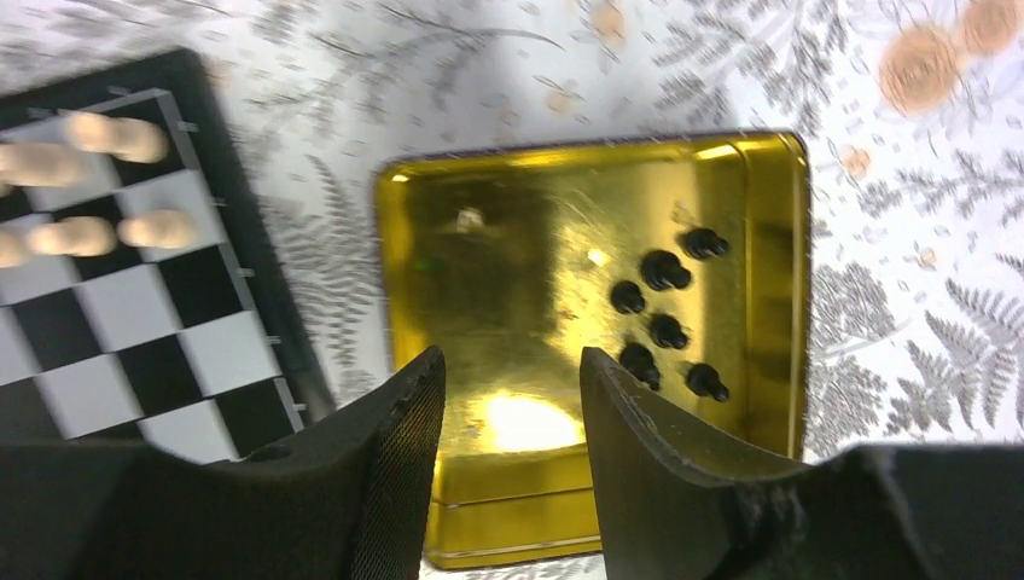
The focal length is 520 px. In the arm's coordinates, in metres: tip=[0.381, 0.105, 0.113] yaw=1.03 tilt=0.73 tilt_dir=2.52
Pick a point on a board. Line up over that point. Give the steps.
Board: pixel (158, 351)
Where the gripper would land: (500, 303)
Error right in the image ≈ -0.150 m
Error up in the image ≈ -0.016 m
Image right, in the arm's axes = (cos(yaw), sin(yaw)) = (cos(1.03), sin(1.03)) = (0.515, 0.857)
Image up, in the arm's axes = (-sin(yaw), cos(yaw)) = (-0.857, 0.515)
Move = error right × image right + error up × image up = -0.150 × (0.515, 0.857) + (-0.016) × (-0.857, 0.515) = (-0.064, -0.137) m
Target = tip + move = (0.381, 0.105) + (-0.064, -0.137) = (0.317, -0.032) m
Distance to move = √((-0.064)² + (-0.137)²) = 0.151 m
Already lined up (within 0.02 m)? 0.151 ≥ 0.02, so no
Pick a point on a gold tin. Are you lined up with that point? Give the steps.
Gold tin: pixel (517, 228)
Where the gripper would land: (500, 303)
Error right in the image ≈ 0.009 m
Error up in the image ≈ 0.036 m
Image right, in the arm's axes = (cos(yaw), sin(yaw)) = (cos(1.03), sin(1.03)) = (0.515, 0.857)
Image up, in the arm's axes = (-sin(yaw), cos(yaw)) = (-0.857, 0.515)
Move = error right × image right + error up × image up = 0.009 × (0.515, 0.857) + 0.036 × (-0.857, 0.515) = (-0.026, 0.026) m
Target = tip + move = (0.381, 0.105) + (-0.026, 0.026) = (0.355, 0.131) m
Distance to move = √((-0.026)² + 0.026²) = 0.037 m
Lined up (within 0.02 m)? 0.037 ≥ 0.02, so no
